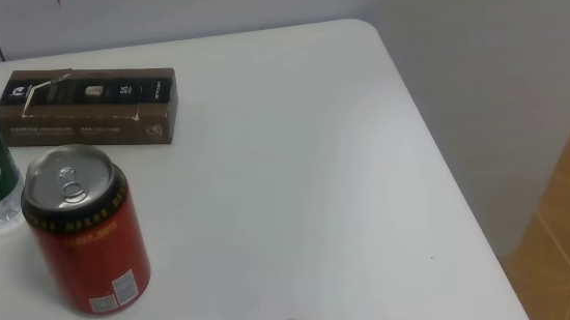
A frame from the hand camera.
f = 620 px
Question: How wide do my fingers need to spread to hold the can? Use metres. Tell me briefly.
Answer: Probably around 0.061 metres.

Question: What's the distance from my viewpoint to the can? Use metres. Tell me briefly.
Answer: Maybe 0.375 metres.

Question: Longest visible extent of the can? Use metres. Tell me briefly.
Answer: It's 0.120 metres long.

